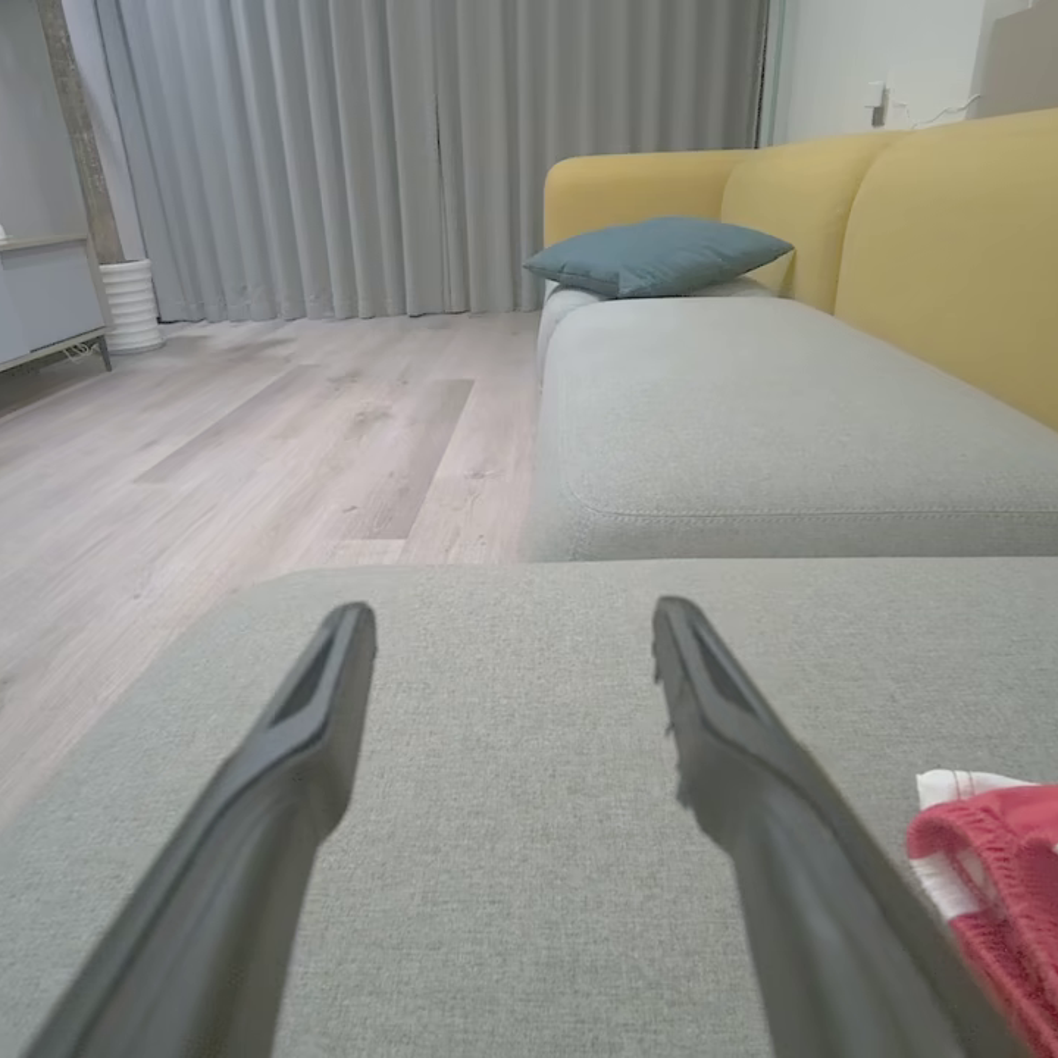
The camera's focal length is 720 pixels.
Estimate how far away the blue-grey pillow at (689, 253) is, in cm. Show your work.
Real size ≈ 62.6 cm
Opposite edges: (530, 271), (787, 243)
Size in pixels = √((787 − 530)² + (271 − 243)²) = 259 px
Depth = focal length × real size / size in pixels = 720 × 62.6 / 259 = 174.0 cm
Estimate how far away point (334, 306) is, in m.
3.73
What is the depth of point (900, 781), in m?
0.28
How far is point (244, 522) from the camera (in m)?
1.47
